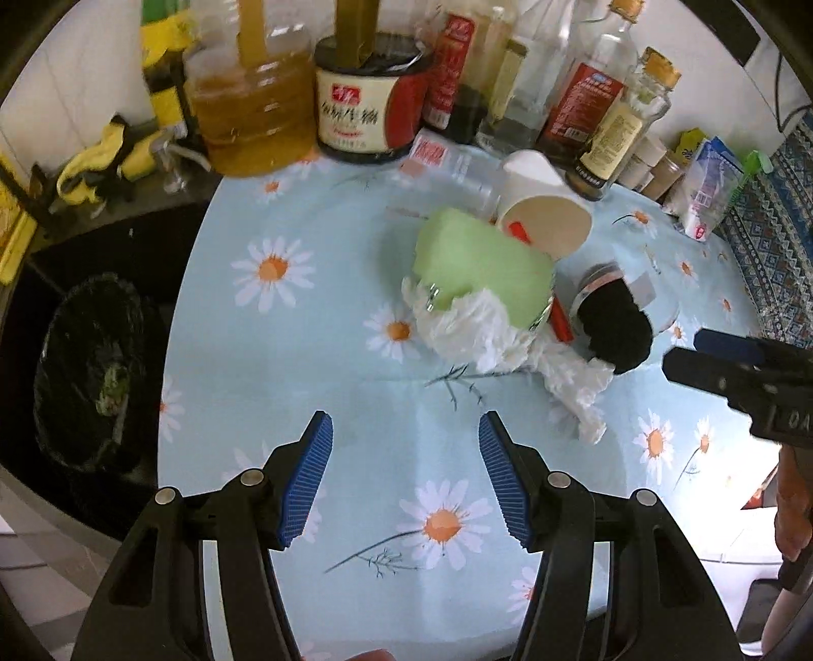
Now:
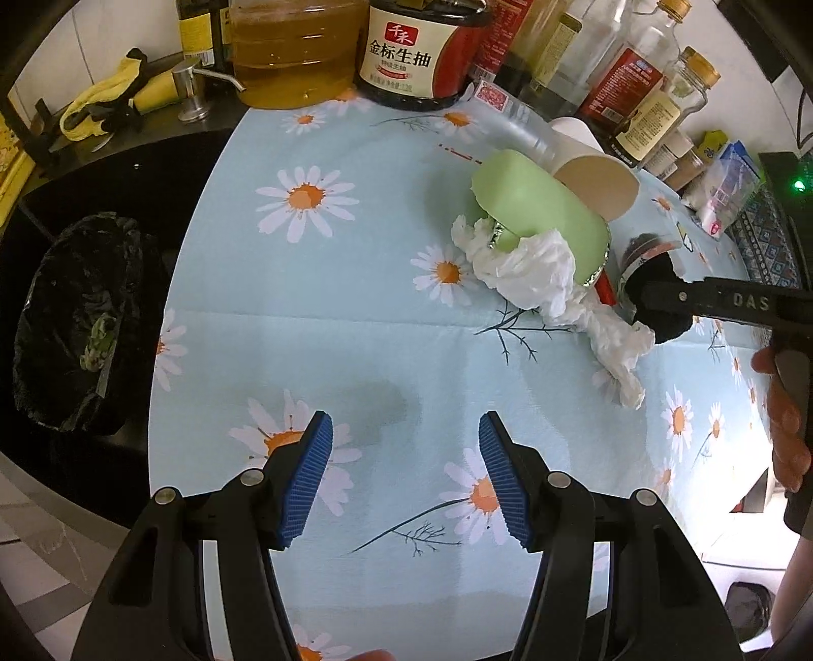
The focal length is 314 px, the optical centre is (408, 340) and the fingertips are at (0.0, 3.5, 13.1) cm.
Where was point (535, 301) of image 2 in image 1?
[464, 360]
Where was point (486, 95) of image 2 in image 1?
[422, 153]
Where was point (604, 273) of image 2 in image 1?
[557, 311]
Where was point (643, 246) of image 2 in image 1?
[589, 279]
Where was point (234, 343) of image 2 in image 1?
[221, 404]
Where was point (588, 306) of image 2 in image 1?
[539, 347]
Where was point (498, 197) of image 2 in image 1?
[432, 261]
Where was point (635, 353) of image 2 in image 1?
[590, 390]
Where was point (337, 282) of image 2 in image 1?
[301, 348]
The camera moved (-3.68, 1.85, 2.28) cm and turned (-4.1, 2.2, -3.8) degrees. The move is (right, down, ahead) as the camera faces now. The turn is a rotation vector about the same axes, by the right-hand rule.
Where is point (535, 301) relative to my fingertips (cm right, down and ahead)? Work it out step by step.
Same point in image 1: (464, 360)
Lens distortion: too large to triangulate
Depth by eye ≈ 13.9 cm
Right of the camera ≈ 6.0 cm
Down from the camera ≈ -1.8 cm
Offset = (right, down, depth) − fingertips = (6.0, -1.8, 13.9) − (0.0, 3.5, 13.1) = (6.0, -5.3, 0.8) cm
Would the fingertips close on that exact spot? no
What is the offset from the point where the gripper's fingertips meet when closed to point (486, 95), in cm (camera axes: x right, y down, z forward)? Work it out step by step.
Same point in image 1: (422, 153)
Lens distortion: too large to triangulate
Depth by eye ≈ 14.5 cm
Right of the camera ≈ 4.8 cm
Down from the camera ≈ -15.0 cm
Offset = (right, down, depth) − fingertips = (4.8, -15.0, 14.5) − (0.0, 3.5, 13.1) = (4.8, -18.5, 1.4) cm
Would the fingertips close on that exact spot? no
